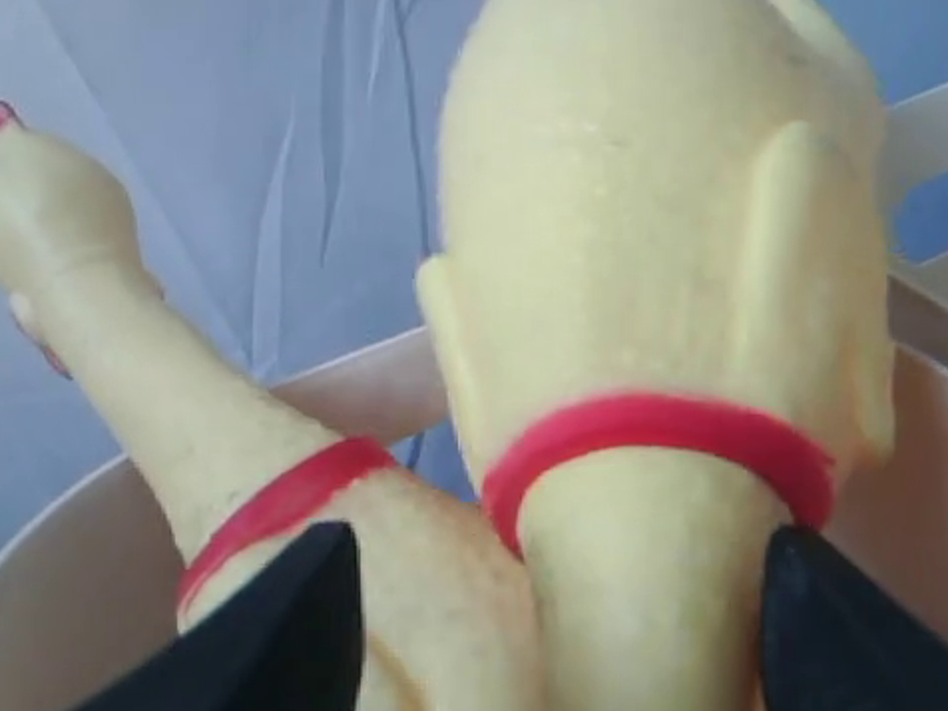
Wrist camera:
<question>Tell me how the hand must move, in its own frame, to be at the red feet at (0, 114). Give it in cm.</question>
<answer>13.8 centimeters to the left, 3.6 centimeters up, 14.6 centimeters forward.</answer>
